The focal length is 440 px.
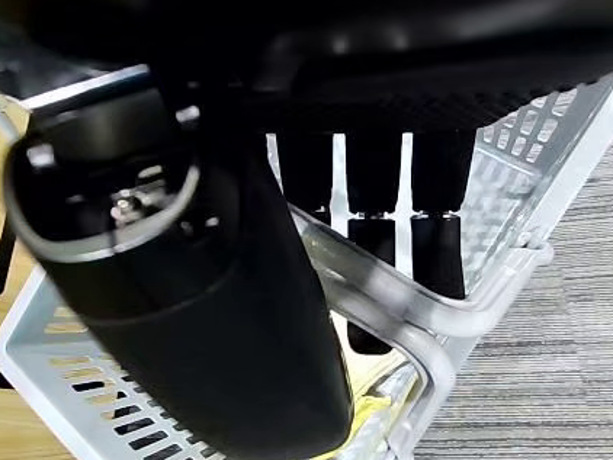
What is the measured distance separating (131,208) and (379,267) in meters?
0.07

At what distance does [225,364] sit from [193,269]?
18mm

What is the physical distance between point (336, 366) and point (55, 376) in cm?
31.2

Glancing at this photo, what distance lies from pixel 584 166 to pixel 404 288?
16.6 centimetres

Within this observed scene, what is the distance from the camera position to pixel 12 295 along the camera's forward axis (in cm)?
47.3

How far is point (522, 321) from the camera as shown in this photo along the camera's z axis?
0.56m

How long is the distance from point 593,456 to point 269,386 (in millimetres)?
600

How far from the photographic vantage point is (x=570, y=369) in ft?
1.72

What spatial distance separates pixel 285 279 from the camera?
0.06m

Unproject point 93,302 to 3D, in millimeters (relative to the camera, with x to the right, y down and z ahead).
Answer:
(-26, 9, 56)

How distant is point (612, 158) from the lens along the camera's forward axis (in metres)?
0.62

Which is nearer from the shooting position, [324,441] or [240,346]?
[240,346]

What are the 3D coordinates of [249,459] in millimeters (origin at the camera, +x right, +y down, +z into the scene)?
(-12, 46, 85)

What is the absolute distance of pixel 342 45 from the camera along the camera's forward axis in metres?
0.05

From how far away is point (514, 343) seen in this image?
0.56 meters

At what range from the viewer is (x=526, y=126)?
0.38m

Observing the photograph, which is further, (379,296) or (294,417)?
(379,296)

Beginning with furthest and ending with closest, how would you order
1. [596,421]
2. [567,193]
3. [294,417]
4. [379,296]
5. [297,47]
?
[596,421] > [567,193] > [379,296] > [294,417] > [297,47]

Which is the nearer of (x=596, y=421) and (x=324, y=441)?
(x=324, y=441)

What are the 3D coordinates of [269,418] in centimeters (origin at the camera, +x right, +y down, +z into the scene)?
(-0.7, 3.4, 7.6)

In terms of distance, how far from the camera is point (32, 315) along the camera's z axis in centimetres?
32.2

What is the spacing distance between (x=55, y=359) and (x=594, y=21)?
376 millimetres

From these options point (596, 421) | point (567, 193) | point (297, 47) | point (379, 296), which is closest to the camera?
point (297, 47)
